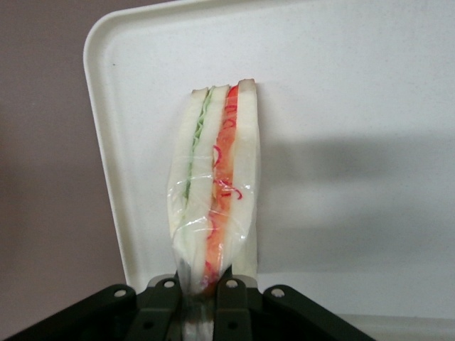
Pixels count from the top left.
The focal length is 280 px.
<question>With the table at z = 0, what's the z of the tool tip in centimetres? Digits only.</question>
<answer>6.5</answer>
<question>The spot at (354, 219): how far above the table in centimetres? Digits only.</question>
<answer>0.0</answer>
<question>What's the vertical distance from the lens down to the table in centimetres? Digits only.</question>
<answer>20.7</answer>
